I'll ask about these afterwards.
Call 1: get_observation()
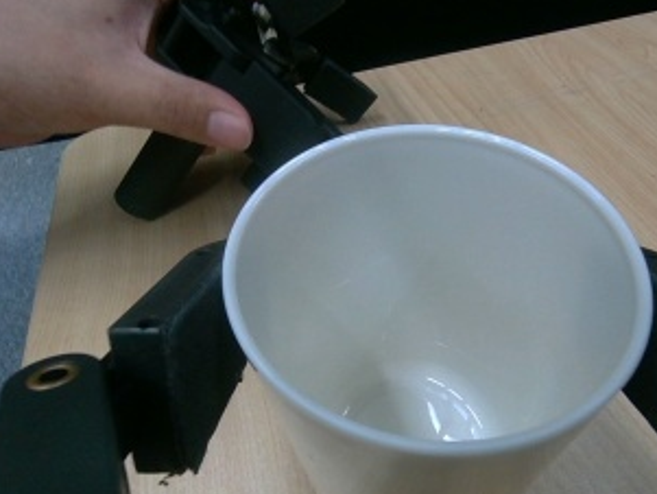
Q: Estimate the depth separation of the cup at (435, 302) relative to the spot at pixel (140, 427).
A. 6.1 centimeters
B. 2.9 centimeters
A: A.
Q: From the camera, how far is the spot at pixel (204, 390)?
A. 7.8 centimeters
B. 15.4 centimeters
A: A.
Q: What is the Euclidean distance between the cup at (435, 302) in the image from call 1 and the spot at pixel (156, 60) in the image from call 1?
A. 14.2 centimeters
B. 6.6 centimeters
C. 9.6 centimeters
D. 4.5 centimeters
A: A.
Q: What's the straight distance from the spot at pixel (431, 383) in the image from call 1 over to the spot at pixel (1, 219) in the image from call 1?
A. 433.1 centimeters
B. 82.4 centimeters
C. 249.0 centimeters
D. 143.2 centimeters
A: D.
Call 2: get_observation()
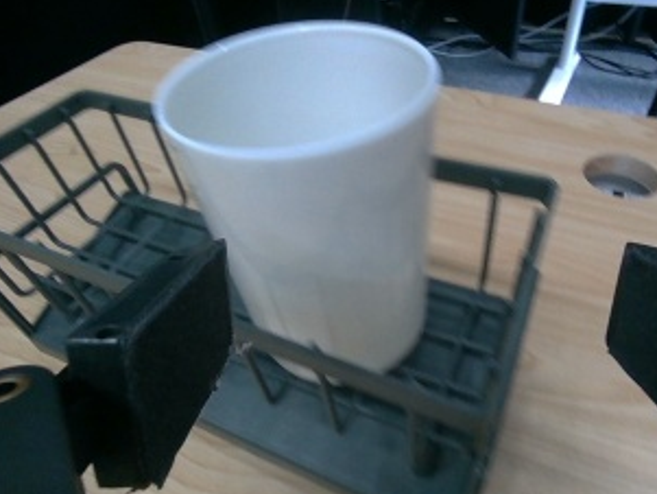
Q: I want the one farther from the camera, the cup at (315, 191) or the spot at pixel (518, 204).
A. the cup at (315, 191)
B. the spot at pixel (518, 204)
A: B.
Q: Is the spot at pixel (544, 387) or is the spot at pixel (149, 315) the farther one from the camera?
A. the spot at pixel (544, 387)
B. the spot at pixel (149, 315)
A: A.
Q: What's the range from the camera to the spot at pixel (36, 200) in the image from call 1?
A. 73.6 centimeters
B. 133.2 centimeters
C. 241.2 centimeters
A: B.
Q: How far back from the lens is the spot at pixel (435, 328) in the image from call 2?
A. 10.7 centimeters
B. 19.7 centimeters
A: B.
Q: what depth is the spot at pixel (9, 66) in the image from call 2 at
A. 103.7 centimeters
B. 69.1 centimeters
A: A.
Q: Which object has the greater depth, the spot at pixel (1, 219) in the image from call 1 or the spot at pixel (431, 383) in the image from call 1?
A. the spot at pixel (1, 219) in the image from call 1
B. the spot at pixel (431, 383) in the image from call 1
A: A.
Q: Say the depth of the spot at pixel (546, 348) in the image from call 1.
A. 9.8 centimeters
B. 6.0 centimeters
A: A.
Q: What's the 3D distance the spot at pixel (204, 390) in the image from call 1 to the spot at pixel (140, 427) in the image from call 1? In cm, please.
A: 1.0 centimeters
